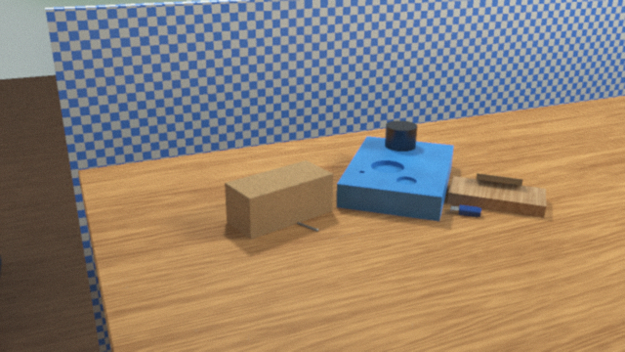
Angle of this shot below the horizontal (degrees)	23
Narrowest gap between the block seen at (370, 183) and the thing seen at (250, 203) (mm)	14
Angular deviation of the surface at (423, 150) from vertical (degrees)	90
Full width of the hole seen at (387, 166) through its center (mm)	52
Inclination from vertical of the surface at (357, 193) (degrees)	0
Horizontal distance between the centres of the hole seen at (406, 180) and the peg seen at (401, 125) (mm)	144
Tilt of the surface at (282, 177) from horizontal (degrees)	0
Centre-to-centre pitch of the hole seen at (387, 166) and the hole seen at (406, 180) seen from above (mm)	57
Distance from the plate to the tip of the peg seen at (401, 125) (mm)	36
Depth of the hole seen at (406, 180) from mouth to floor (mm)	5
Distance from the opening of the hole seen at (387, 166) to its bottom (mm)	8
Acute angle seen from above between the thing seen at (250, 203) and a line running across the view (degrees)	38
